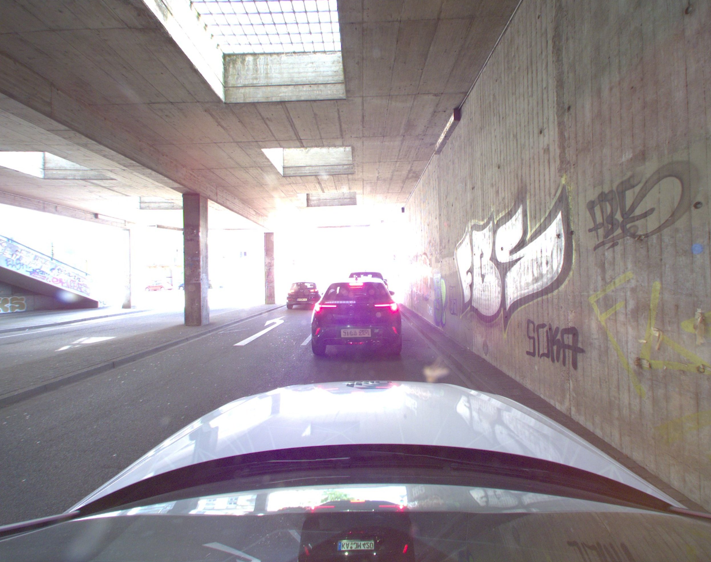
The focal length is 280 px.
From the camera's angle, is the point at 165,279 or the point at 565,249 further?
the point at 165,279

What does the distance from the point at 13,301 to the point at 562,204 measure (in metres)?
21.7

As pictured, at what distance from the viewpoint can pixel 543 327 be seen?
311 cm

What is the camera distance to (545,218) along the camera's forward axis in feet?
9.77

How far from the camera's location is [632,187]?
1.99 m

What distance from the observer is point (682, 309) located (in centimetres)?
172

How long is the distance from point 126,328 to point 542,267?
11.4 m

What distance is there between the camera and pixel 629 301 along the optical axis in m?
2.05

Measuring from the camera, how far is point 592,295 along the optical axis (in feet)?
7.90

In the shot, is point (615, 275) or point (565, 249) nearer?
point (615, 275)

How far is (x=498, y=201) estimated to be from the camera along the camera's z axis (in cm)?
408

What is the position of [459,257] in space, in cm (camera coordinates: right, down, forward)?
(222, -49, 577)

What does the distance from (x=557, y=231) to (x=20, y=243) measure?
19.5m

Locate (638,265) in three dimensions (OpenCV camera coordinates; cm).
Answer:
(212, -11, 198)

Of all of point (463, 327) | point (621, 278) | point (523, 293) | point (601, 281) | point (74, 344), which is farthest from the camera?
point (74, 344)

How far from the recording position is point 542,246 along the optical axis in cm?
305

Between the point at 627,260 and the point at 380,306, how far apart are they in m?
3.61

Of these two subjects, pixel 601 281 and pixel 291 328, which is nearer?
pixel 601 281

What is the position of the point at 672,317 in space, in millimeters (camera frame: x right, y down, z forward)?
(2112, 242, 1763)

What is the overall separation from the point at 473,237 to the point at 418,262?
5.25 m

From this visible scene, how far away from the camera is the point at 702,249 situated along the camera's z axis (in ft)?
5.22

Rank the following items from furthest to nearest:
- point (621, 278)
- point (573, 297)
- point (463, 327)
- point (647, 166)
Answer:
point (463, 327), point (573, 297), point (621, 278), point (647, 166)

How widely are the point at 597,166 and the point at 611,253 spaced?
77cm
